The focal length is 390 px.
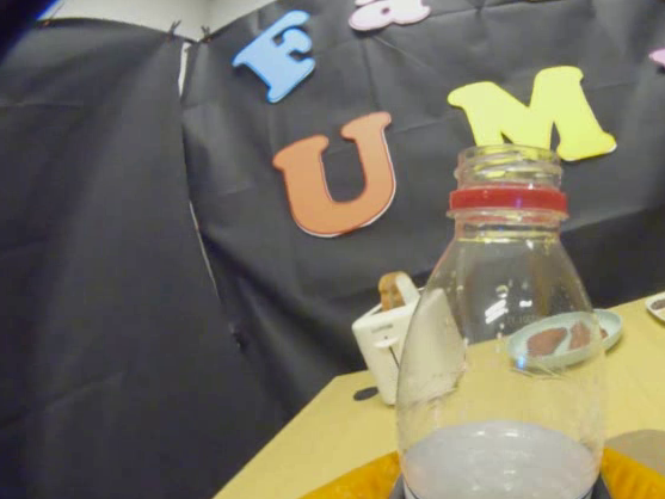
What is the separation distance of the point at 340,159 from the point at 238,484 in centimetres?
79.8

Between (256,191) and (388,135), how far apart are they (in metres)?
0.38

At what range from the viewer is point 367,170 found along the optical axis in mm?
914

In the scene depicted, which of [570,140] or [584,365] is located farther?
[570,140]

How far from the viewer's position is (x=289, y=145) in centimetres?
101.3

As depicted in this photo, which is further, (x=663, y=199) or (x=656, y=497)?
(x=663, y=199)

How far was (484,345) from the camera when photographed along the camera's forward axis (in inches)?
3.39

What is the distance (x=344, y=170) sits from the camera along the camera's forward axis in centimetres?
93.8

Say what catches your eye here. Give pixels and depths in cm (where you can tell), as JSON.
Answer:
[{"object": "white toaster-like box", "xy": [385, 334], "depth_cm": 55.3}, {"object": "clear plastic bottle", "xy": [498, 334]}]

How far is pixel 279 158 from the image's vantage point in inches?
39.98

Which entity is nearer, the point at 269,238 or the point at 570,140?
the point at 570,140

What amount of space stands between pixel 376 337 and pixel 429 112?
0.62 metres

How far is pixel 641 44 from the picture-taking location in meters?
0.66

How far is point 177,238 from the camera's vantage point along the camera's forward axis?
0.98 m

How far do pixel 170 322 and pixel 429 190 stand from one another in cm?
70.1

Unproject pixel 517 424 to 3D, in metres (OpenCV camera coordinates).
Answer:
(0.042, 0.049, 0.078)

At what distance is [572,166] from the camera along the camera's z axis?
0.72 m

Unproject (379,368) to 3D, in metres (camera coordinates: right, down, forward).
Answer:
(0.063, 0.204, 0.567)
